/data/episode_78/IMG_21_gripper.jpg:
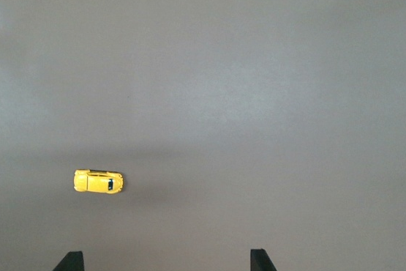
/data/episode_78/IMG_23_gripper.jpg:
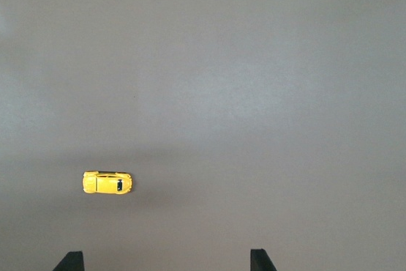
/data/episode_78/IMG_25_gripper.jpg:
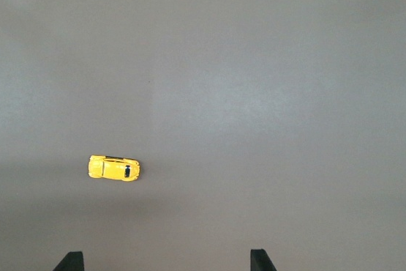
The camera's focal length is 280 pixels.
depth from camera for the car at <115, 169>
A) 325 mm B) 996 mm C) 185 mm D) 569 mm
D
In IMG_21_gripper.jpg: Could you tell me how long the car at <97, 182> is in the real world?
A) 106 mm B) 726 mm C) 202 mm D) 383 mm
A
